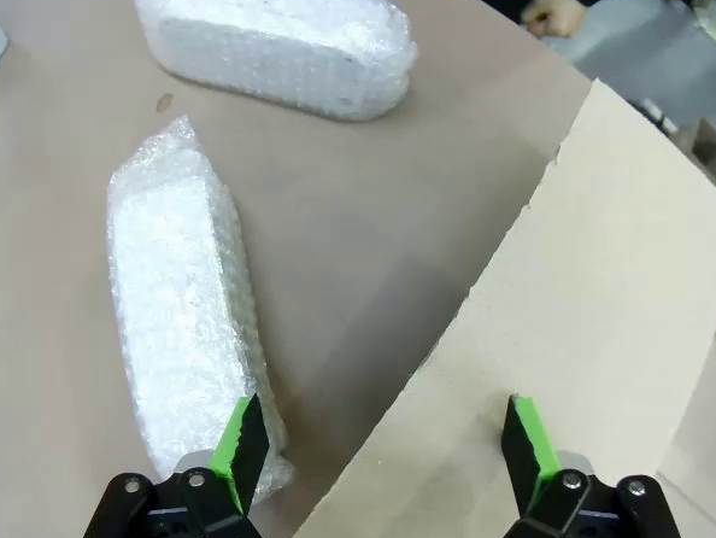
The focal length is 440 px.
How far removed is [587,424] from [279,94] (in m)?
0.25

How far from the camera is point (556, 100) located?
301 mm

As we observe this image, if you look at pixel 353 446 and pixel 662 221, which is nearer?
pixel 662 221

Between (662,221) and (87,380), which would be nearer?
(662,221)

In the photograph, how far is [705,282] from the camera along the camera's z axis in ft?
0.52

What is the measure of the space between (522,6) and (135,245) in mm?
508

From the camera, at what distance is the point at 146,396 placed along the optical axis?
15.9cm

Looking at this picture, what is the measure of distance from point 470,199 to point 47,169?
0.978 ft

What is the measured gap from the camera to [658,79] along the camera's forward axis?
5.020 feet

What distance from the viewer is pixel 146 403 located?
0.521 ft

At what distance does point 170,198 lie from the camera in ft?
0.58

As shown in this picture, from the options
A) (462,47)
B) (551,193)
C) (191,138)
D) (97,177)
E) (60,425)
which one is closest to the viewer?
(551,193)

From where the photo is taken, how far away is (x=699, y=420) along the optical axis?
259 mm

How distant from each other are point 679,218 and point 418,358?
162 mm

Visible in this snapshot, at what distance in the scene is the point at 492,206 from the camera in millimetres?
276

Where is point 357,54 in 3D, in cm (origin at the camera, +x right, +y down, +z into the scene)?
(0.0, -11.1, 20.9)

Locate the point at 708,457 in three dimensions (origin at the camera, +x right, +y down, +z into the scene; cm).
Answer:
(29.1, 15.4, 25.3)

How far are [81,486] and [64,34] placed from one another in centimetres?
35.5

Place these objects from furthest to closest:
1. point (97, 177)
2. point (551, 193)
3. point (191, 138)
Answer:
point (97, 177), point (191, 138), point (551, 193)

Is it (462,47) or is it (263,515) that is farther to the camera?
(462,47)

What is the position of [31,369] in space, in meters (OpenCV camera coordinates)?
(-0.215, 0.065, 0.226)

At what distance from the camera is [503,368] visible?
13.2 centimetres

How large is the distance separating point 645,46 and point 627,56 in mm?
199
